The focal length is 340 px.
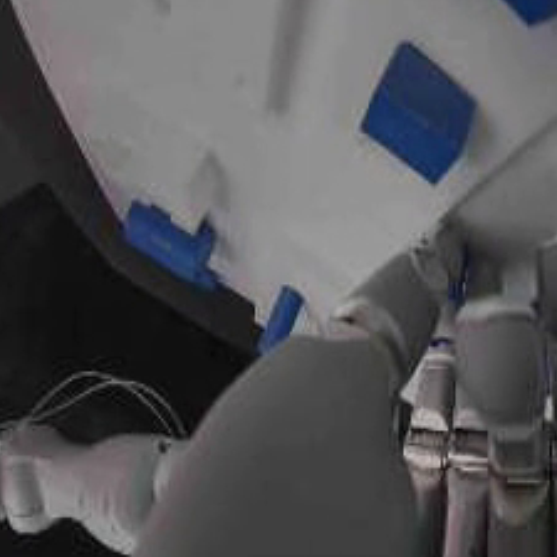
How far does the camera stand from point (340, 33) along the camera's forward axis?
3.26 inches

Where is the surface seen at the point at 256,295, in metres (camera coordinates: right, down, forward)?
(-0.019, 0.011, 0.296)

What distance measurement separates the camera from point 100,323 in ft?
2.690

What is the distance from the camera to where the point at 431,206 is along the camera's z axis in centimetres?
10.5

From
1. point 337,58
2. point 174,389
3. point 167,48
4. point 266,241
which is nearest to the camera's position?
point 337,58

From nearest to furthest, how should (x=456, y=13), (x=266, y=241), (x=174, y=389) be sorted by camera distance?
(x=456, y=13) → (x=266, y=241) → (x=174, y=389)

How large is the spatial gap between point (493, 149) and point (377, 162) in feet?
0.133

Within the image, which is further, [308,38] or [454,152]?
[308,38]

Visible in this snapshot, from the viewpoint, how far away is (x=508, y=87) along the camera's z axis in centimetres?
6.1

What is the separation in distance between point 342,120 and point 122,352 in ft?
2.679

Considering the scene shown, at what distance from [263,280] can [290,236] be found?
80mm

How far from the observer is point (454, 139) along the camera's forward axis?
6.4cm

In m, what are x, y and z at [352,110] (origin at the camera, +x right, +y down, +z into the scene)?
(0.020, -0.042, 0.099)

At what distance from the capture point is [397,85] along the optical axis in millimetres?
67

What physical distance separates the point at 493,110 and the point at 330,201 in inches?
3.21

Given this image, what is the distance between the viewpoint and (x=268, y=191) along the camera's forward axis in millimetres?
167

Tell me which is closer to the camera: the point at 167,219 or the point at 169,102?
the point at 169,102

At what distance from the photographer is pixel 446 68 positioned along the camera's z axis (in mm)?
69

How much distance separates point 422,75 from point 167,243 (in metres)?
0.199

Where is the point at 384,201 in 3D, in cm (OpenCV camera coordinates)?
(3.8, -2.4, 12.1)

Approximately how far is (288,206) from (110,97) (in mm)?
99

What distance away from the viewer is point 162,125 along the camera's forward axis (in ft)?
0.520
